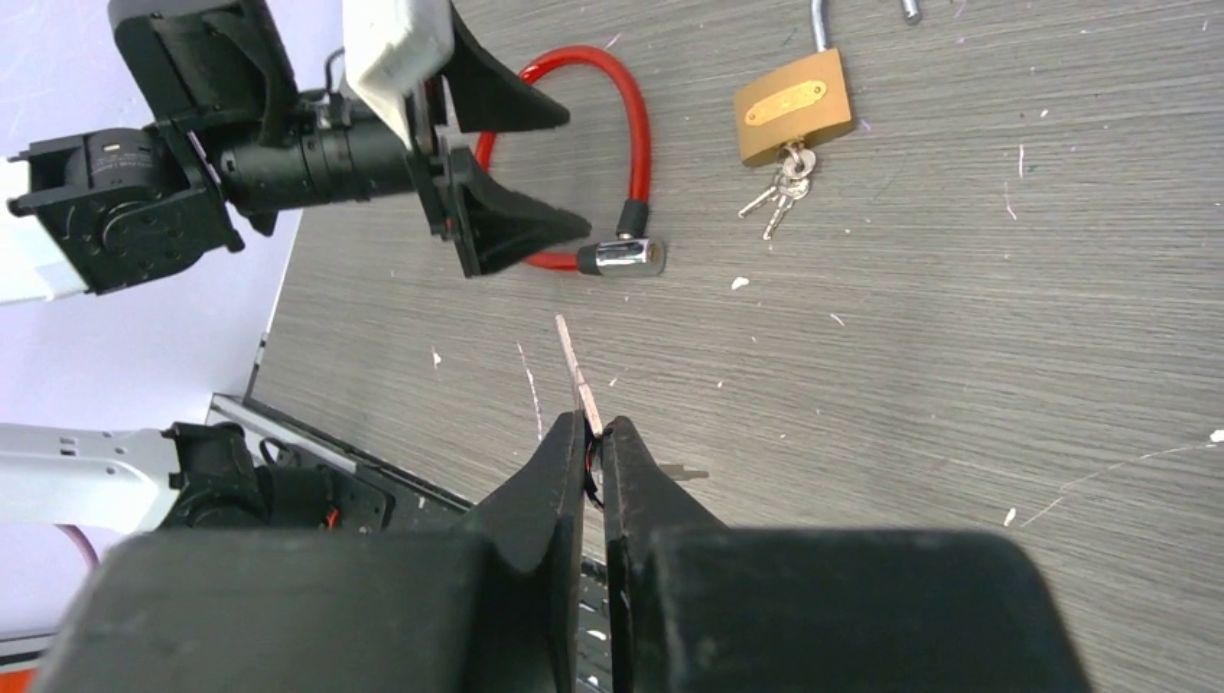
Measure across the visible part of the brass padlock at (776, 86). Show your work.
True size ≈ 6.5 cm
Opposite edges: (733, 101), (841, 66)
Size in the image = √((841 − 733)² + (101 − 66)²) = 114 px
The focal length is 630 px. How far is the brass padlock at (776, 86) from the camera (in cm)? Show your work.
Distance from the camera = focal length × true size ÷ size in the image = 630 × 6.5 ÷ 114 = 35.9 cm
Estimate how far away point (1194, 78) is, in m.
0.269
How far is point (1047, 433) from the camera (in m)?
0.275
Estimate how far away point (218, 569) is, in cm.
3.3
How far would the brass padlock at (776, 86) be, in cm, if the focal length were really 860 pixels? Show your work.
Distance from the camera = focal length × true size ÷ size in the image = 860 × 6.5 ÷ 114 = 49.0 cm
